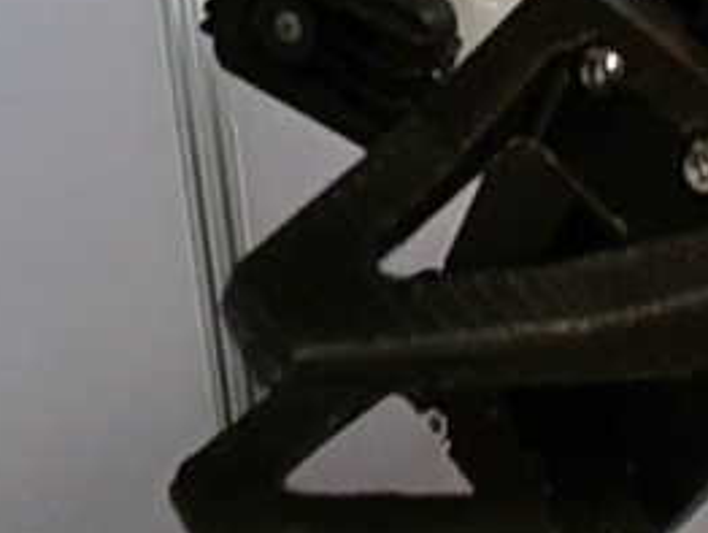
Does the spot at column 177, row 293 lie farther from the camera than the spot at column 290, row 244? -> Yes
quick q: the spot at column 122, row 328 farther from cam than the spot at column 274, row 261? -> Yes
What's the camera depth reading for the spot at column 20, row 179? [millimetres] -> About 605 millimeters
How far back from the lens is the spot at column 222, row 20? [millimetres] -> About 185 millimeters
What's the distance to the spot at column 595, row 304 from the camera position? [millimetres] -> About 94 millimeters
Based on this photo, what's the distance between the spot at column 595, row 304 and the spot at column 122, row 328? [millimetres] -> About 623 millimeters
Find the distance between the spot at column 222, row 20 and the spot at column 274, row 261. [millimetres] -> About 107 millimeters
